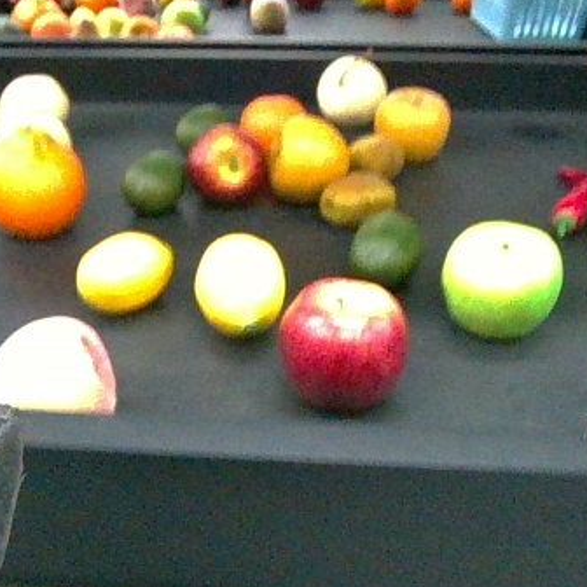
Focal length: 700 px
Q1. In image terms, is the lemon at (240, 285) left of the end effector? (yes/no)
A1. yes

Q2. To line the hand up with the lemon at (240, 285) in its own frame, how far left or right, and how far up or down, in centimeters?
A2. left: 1.1cm, down: 18.7cm

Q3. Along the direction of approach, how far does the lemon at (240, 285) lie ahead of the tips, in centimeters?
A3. 35.8cm

